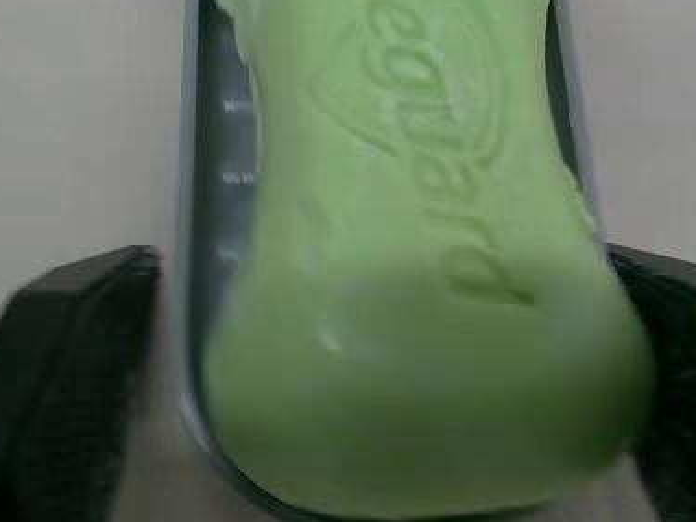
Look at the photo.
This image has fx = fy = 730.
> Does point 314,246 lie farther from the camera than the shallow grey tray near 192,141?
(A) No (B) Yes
A
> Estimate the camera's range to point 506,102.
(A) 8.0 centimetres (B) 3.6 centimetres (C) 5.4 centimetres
A
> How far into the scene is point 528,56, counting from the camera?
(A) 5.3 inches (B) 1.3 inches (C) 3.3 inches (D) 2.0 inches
C
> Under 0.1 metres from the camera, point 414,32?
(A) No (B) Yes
B
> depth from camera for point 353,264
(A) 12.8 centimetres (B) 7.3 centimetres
B
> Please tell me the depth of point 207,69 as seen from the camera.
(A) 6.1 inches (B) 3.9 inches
B
